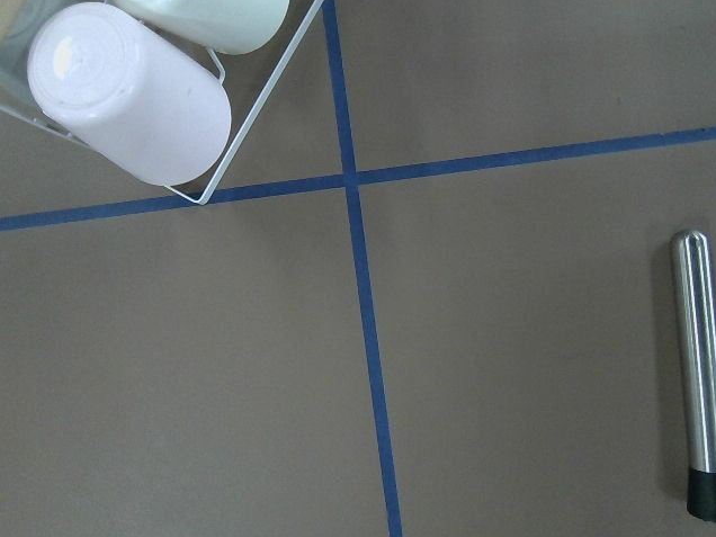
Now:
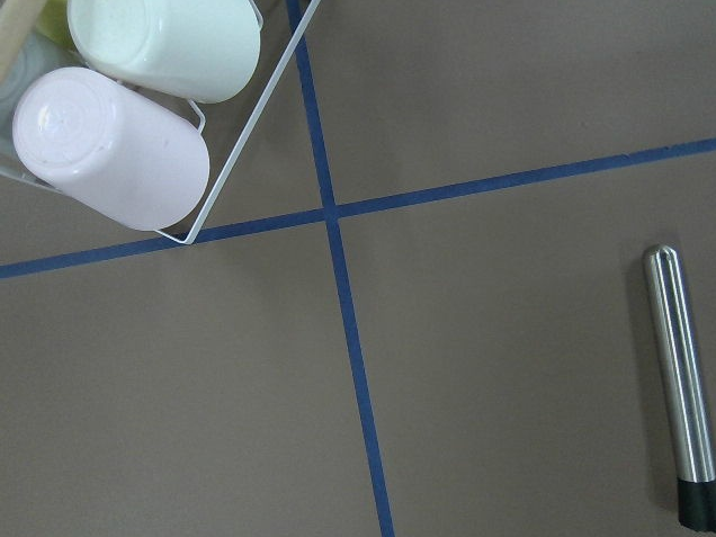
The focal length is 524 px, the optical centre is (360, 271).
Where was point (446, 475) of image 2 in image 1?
[455, 453]
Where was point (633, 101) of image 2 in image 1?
[672, 79]
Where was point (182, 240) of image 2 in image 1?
[196, 199]
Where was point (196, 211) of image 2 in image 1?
[213, 169]
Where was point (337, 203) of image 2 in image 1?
[357, 169]
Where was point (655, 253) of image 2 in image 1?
[685, 238]
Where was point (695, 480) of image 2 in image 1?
[707, 470]
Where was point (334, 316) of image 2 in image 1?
[350, 287]
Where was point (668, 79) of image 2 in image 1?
[710, 57]
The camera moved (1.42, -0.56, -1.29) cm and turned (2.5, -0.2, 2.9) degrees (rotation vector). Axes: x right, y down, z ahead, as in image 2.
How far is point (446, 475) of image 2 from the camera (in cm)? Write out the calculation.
Same point in image 1: (455, 453)
Lens distortion: small
Without the rotation = (455, 453) rotated by (-2.5, 0.2, -2.9) degrees = (468, 474)
Disparity in x = 468 - 446 = 22 px
Pixels from centre = 468 - 360 = 108 px
Depth = (focal length * move right - pixels from centre * move ahead) / disparity = (524 * 1.42 - 108 * (-1.29)) / 22 = (744.08 - (-139.32)) / 22 = 883.4 / 22 = 40.2 cm
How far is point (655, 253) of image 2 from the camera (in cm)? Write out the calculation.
Same point in image 1: (685, 238)
Lens distortion: small
Without the rotation = (685, 238) rotated by (-2.5, 0.2, -2.9) degrees = (685, 244)
Disparity in x = 685 - 655 = 30 px
Pixels from centre = 685 - 360 = 325 px
Depth = (focal length * move right - pixels from centre * move ahead) / disparity = (524 * 1.42 - 325 * (-1.29)) / 30 = (744.08 - (-419.25)) / 30 = 1163.33 / 30 = 38.8 cm
